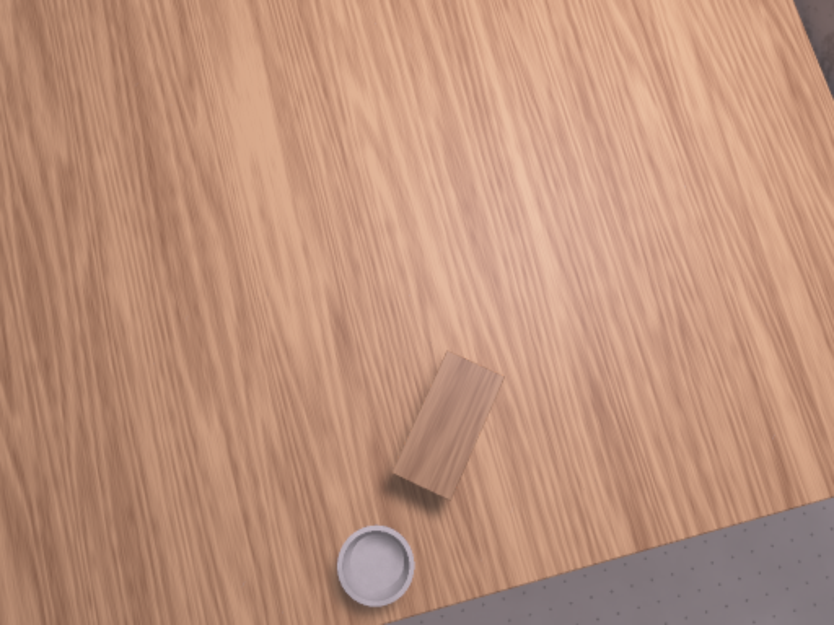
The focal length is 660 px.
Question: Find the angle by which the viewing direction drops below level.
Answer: Approximately 80°.

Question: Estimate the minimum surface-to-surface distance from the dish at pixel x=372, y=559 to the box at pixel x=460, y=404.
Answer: Approximately 48 mm.

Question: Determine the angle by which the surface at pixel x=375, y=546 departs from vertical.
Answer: Approximately 90°.

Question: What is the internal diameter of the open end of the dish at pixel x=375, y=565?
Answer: Approximately 64 mm.

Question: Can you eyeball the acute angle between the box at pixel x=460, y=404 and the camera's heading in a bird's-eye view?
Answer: Approximately 27°.

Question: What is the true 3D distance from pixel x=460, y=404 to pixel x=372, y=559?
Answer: Approximately 175 mm.

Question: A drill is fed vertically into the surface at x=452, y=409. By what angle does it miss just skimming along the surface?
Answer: Approximately 90°.

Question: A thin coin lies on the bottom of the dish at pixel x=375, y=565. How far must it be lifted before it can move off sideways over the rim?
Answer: Approximately 19 mm.

